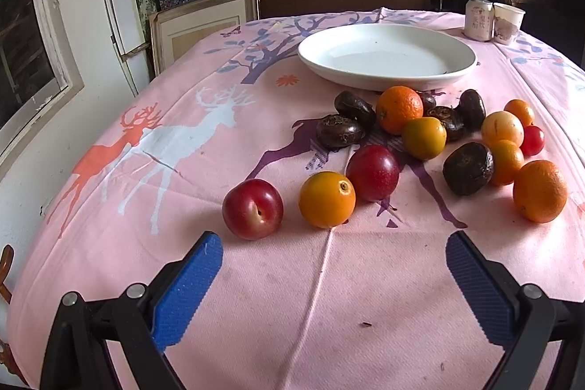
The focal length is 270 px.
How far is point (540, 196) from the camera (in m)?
0.14
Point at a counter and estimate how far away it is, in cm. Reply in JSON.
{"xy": [337, 332], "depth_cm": 12.4}
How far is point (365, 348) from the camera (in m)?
0.12
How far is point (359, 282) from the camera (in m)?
0.15
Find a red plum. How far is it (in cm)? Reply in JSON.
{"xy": [253, 209], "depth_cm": 15.9}
